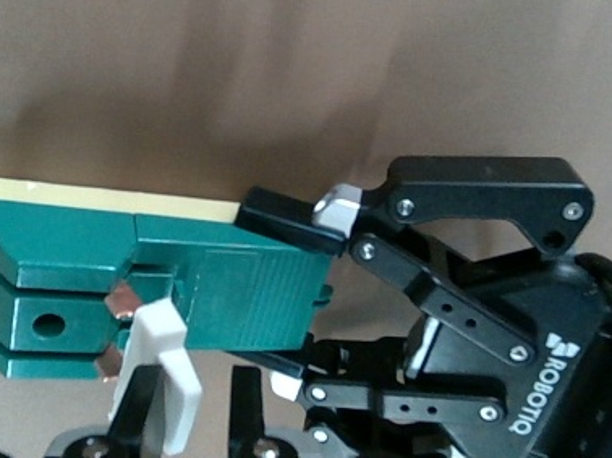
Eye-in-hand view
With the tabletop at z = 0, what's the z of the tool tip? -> ~2.8 inches.
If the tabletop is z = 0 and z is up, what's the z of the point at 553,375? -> ~2.6 inches.
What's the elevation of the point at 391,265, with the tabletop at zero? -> ~1.6 inches.
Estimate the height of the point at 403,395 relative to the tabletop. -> ~2.0 inches.
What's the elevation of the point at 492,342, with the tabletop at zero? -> ~2.4 inches.
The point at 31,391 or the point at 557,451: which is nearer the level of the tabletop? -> The point at 31,391.
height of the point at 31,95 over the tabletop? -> ~0.0 inches.
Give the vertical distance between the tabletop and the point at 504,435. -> ~2.5 inches.
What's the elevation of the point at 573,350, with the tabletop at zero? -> ~2.7 inches.
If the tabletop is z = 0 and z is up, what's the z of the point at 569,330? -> ~2.6 inches.
